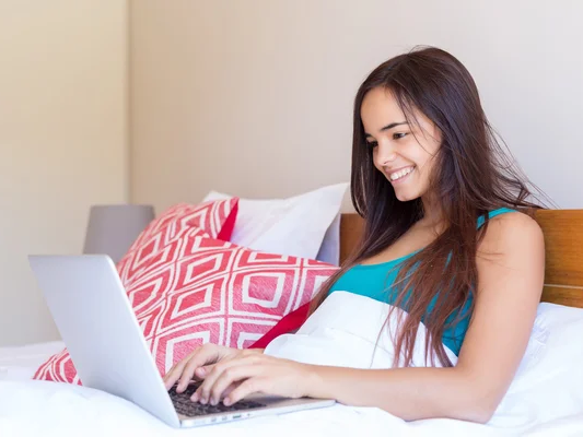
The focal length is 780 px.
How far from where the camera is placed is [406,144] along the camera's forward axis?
151 cm

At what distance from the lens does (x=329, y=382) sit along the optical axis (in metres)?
1.16

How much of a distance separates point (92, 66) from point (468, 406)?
3.13 meters

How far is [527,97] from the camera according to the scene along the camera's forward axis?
66.8 inches

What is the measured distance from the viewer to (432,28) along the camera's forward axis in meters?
1.96

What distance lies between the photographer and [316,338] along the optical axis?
1367 mm

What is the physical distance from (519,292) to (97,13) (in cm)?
315

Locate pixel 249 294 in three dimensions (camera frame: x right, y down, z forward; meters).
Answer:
(-0.09, 0.17, 1.73)

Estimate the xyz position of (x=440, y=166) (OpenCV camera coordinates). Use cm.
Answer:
(29, -10, 151)

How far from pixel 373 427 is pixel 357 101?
77 centimetres

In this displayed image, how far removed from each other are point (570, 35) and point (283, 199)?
1.09 meters

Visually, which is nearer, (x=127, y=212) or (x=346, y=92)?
(x=346, y=92)

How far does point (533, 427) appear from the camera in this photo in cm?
118

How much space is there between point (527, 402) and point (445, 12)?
1.04 m

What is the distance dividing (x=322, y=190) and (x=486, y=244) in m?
0.86

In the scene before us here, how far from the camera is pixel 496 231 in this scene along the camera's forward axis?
136cm

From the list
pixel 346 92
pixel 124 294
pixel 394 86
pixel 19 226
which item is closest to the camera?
pixel 124 294

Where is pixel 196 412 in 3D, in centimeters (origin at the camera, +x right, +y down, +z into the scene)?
(-13, 27, 109)

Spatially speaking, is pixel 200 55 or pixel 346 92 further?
pixel 200 55

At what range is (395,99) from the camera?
1517 mm

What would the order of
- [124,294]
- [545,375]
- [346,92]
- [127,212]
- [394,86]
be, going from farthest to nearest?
[127,212] → [346,92] → [394,86] → [545,375] → [124,294]

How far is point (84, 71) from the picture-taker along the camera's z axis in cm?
384

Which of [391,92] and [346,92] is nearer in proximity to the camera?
[391,92]
